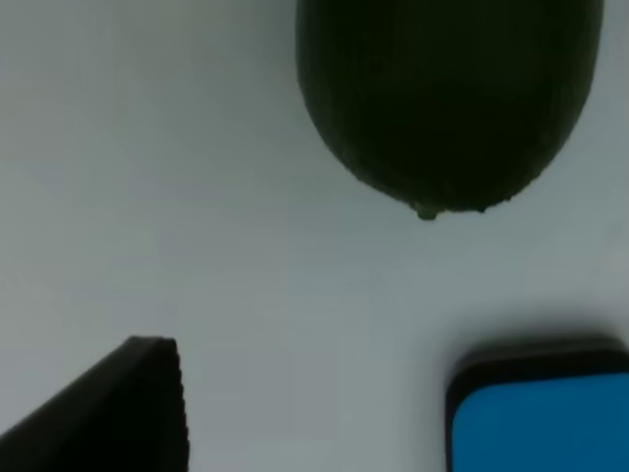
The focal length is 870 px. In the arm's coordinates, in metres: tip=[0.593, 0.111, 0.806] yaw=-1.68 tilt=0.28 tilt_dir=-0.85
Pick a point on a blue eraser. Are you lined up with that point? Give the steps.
Blue eraser: at (572, 414)
Spot straight below the gripper: (390, 212)
Error right in the image ≈ 0.042 m
Error up in the image ≈ -0.051 m
Image right, in the arm's axes = (cos(yaw), sin(yaw)) = (cos(-1.68), sin(-1.68)) = (-0.109, -0.994)
Image up, in the arm's axes = (-sin(yaw), cos(yaw)) = (0.994, -0.109)
Move = error right × image right + error up × image up = 0.042 × (-0.109, -0.994) + (-0.051) × (0.994, -0.109) = (-0.055, -0.036) m
New position = tip + move = (0.593, 0.111) + (-0.055, -0.036) = (0.538, 0.075) m
Length of the move = √((-0.055)² + (-0.036)²) = 0.066 m
Lined up (within 0.02 m)? 0.066 ≥ 0.02, so no
